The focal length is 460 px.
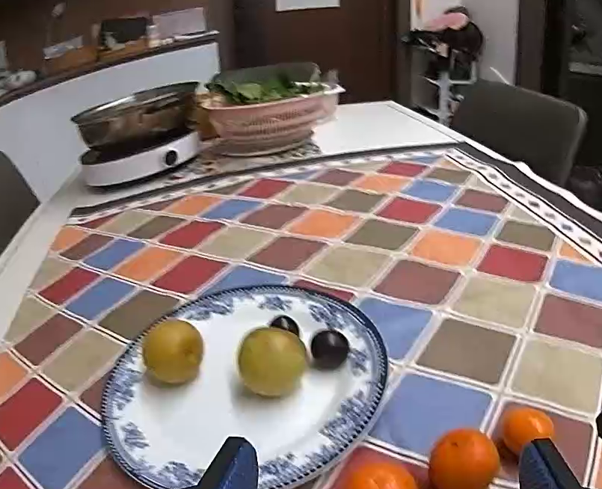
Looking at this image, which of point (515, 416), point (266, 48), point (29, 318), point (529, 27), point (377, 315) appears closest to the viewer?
point (515, 416)

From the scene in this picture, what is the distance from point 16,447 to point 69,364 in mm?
99

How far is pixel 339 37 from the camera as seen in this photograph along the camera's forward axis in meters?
2.323

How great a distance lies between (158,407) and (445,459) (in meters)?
0.206

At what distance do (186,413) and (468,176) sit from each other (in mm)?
544

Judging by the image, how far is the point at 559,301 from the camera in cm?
36.9

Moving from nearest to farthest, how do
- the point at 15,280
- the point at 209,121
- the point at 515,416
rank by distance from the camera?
1. the point at 515,416
2. the point at 15,280
3. the point at 209,121

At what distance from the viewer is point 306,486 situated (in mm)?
243

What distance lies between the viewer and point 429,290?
40.7 centimetres

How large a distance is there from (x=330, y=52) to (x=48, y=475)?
2.428m

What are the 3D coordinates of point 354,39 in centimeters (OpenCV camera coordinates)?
(24.1, -113.4, 233.9)

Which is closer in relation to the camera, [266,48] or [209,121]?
[209,121]

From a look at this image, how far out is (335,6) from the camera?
88.19 inches

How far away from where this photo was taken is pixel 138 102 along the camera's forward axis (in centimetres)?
91.7

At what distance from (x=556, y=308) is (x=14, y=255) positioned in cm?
74.5

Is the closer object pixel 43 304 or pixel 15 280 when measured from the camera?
pixel 43 304

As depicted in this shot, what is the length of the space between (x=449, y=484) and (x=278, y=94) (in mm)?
846

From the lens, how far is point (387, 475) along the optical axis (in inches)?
8.21

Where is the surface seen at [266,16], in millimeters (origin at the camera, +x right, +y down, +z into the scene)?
(-225, -1199, 2212)

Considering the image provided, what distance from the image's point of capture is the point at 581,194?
1.813 m

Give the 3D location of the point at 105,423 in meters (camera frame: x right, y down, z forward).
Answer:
(-0.145, 0.119, 0.291)

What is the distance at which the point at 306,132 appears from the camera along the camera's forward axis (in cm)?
85.9
